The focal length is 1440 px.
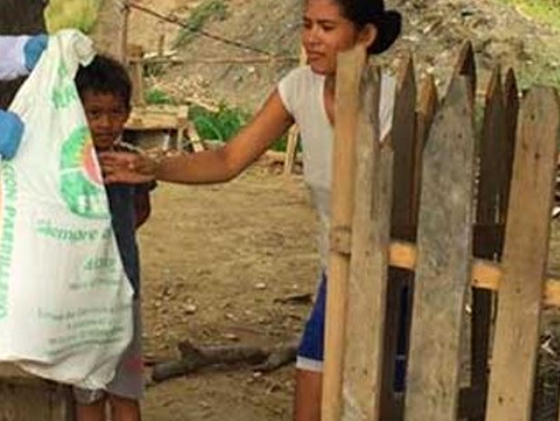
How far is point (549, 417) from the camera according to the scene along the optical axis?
6.48 metres

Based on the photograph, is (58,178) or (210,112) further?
(210,112)

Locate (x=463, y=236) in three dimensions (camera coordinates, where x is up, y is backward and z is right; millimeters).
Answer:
(-52, -3029, 378)

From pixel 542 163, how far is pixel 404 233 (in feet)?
2.78

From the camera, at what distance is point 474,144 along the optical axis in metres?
3.02

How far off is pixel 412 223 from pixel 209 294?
5.01 m

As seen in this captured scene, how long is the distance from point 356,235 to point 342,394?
385mm

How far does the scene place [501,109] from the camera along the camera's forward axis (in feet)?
13.8

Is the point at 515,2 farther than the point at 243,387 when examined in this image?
Yes

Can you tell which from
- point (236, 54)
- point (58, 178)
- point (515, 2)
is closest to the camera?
point (58, 178)

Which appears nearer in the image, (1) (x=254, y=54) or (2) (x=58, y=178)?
(2) (x=58, y=178)

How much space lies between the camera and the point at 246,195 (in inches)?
454

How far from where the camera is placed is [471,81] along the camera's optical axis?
320 cm

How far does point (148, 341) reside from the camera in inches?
300

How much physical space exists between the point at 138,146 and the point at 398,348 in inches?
348

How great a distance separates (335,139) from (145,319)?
4.82m

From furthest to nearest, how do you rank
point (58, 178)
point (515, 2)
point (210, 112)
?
point (515, 2)
point (210, 112)
point (58, 178)

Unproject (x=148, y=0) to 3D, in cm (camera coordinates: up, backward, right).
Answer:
(332, -2258, -208)

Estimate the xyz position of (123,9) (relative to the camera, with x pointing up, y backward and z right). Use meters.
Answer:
(1.89, -13.39, -1.47)

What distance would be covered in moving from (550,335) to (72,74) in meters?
4.91

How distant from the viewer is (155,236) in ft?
32.7

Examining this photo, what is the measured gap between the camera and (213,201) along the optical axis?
1123 cm

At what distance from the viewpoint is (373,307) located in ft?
10.6
